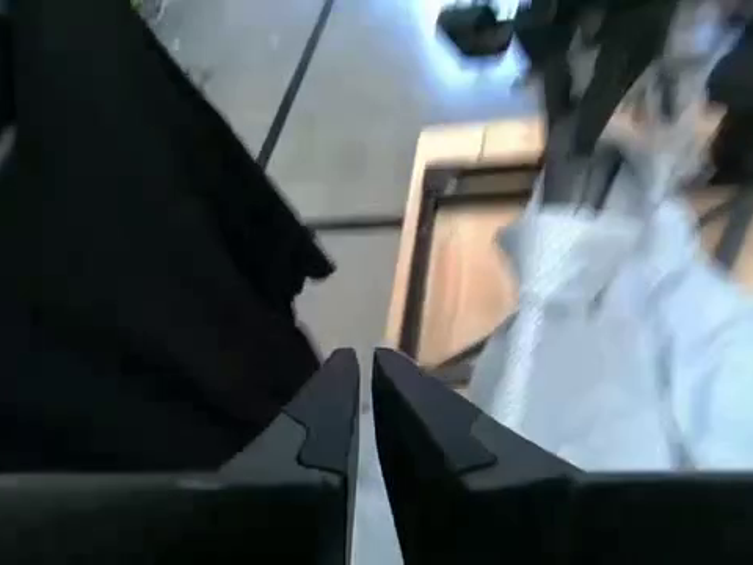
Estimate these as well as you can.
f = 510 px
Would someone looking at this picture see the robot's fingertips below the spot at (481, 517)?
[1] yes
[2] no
[2] no
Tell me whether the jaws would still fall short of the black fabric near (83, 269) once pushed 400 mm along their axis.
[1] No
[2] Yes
[1] No
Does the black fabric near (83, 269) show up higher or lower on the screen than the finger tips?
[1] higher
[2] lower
[1] higher
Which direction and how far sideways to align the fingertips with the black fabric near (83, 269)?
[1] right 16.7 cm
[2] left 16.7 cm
[2] left 16.7 cm
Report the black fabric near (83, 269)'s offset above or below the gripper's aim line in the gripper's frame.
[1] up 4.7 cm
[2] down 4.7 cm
[2] down 4.7 cm
